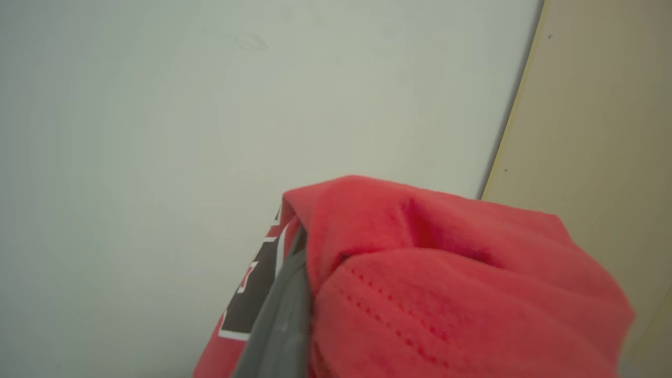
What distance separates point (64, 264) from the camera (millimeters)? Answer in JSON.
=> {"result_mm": 329}
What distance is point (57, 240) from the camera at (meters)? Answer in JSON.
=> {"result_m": 0.315}
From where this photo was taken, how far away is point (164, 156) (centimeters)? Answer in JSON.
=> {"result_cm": 35.2}
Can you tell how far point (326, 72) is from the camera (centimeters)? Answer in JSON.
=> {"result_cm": 42.7}
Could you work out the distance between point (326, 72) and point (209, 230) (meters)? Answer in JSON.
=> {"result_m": 0.329}
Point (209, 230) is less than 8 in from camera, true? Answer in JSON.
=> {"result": false}
